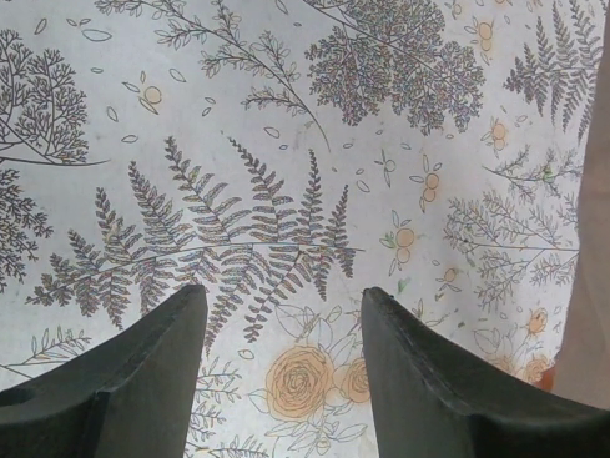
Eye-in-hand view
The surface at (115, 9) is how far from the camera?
I'd say 8.6 inches.
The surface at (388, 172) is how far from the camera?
I'd say 11.6 inches.
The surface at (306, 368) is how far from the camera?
I'd say 11.1 inches.
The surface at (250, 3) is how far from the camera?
I'd say 9.7 inches.
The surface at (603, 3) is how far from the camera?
I'd say 14.5 inches.
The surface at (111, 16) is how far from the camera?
I'd say 8.6 inches.
